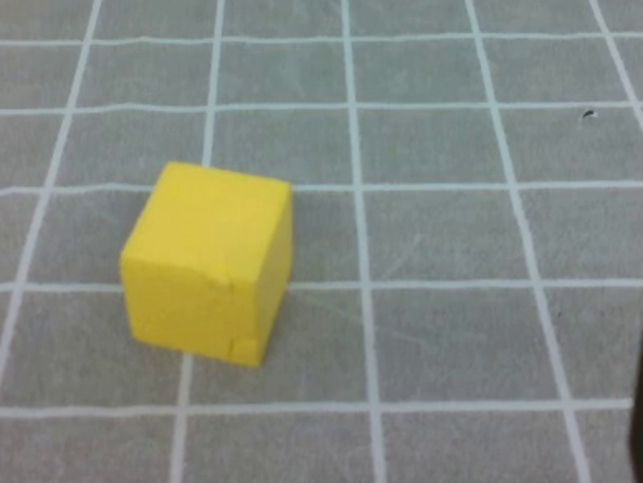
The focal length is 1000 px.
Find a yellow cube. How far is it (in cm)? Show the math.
Position in the image: (209, 260)
Endpoints: (187, 351), (226, 170)
Span in pixels = √((226 - 187)² + (351 - 170)²) = 185 px
Physical span ≈ 4.8 cm
Depth = focal length · physical span / span in pixels = 1000 · 4.8 / 185 = 25.9 cm
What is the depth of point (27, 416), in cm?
24.8
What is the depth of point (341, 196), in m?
0.305
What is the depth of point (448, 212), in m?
0.300
